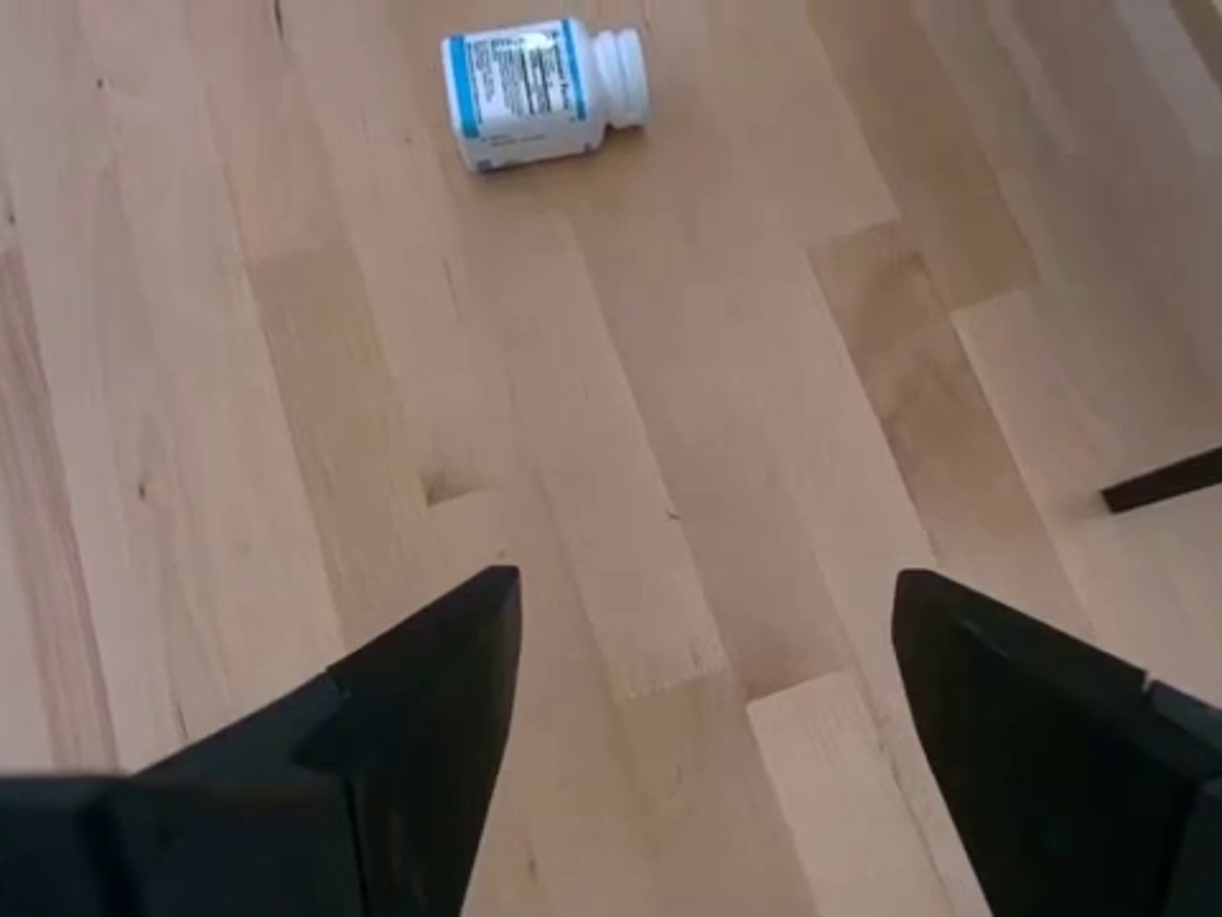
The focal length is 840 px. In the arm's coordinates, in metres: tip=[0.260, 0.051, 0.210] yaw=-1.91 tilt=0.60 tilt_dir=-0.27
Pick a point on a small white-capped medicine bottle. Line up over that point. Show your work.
Small white-capped medicine bottle: at (548, 85)
Spot straight below the gripper: (688, 643)
Offset right in the picture ≈ -0.055 m
Offset up in the picture ≈ 0.222 m
Picture right, in the arm's axes = (cos(yaw), sin(yaw)) = (cos(-1.91), sin(-1.91)) = (-0.333, -0.943)
Picture up, in the arm's axes = (-sin(yaw), cos(yaw)) = (0.943, -0.333)
Move = offset right * picture right + offset up * picture up = -0.055 * (-0.333, -0.943) + 0.222 * (0.943, -0.333) = (0.228, -0.022) m
New position = tip + move = (0.260, 0.051) + (0.228, -0.022) = (0.488, 0.029) m
Distance to move = sqrt(0.228^2 + (-0.022)^2) = 0.229 m
Lined up before the move (within 0.02 m)? 0.229 >= 0.02, so no
